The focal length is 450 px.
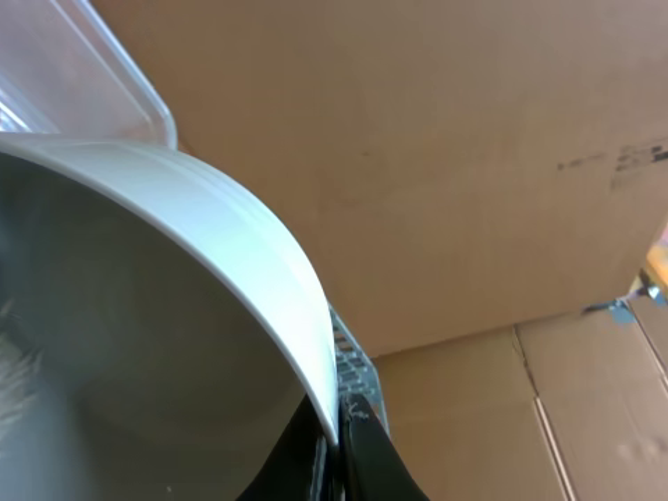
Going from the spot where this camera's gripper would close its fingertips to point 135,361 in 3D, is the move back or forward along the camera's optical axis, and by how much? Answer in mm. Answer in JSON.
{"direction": "forward", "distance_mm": 32}

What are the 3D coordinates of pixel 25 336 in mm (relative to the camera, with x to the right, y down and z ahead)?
(-80, 22, 116)

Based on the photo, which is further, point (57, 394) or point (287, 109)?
point (287, 109)

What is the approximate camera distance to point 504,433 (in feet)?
3.729

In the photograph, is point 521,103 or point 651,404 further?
point 651,404

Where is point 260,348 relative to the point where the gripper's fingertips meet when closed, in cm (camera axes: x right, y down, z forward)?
(-1.9, -0.8, 2.7)

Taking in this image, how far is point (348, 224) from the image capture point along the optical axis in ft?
2.590

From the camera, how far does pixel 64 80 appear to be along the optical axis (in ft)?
1.059

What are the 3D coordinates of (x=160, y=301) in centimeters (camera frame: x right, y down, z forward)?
(-4.7, 1.4, 12.2)

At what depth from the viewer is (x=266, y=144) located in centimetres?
63.1

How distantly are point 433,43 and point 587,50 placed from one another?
0.207 meters

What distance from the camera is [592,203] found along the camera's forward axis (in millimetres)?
830

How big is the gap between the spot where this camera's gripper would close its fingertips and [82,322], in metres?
0.073

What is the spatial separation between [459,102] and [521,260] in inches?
18.74

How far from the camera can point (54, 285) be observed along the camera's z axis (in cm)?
11.6

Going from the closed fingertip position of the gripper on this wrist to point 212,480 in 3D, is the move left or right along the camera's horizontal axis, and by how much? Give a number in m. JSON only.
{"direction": "left", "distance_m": 0.033}

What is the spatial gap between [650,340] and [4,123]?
1367 millimetres

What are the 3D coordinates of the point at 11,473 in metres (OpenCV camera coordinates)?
(-0.078, 0.054, 0.109)

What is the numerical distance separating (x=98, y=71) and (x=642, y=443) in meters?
1.274

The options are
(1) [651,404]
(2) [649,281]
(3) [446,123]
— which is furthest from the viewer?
(2) [649,281]

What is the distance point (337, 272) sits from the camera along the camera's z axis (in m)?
0.907

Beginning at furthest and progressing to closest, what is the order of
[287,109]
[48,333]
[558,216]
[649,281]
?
[649,281] → [558,216] → [287,109] → [48,333]

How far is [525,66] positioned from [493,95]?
0.170 ft

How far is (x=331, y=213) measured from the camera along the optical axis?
2.506ft

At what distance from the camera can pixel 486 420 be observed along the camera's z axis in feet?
3.819

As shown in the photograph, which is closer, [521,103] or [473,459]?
[521,103]
